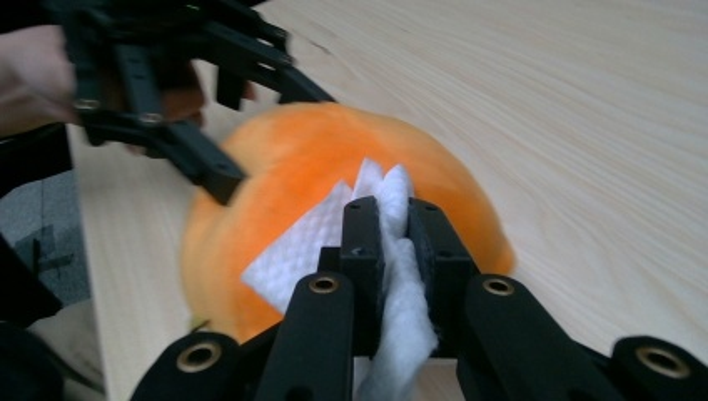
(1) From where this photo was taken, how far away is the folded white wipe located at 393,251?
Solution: Somewhere near 3.6 in.
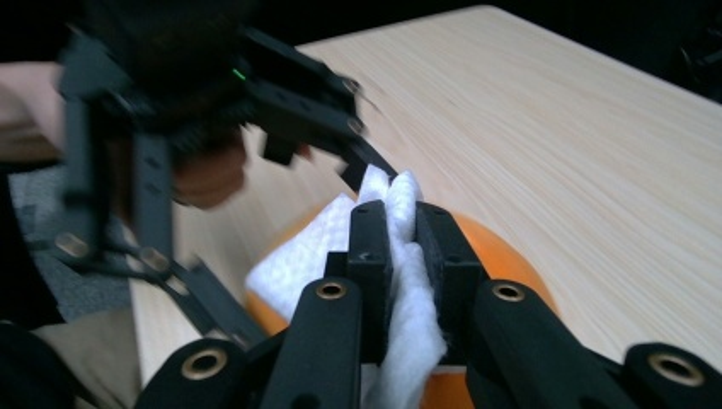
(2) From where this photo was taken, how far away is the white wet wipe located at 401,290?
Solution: Somewhere near 3.3 in.
